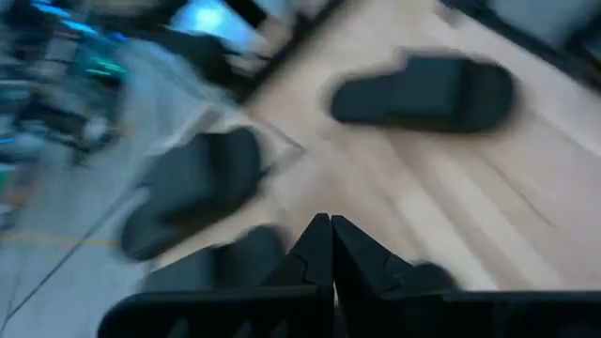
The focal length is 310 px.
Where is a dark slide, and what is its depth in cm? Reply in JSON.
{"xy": [449, 95], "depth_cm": 33.1}
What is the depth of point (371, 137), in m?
0.426
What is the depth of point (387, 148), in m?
0.404
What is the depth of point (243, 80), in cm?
67.2
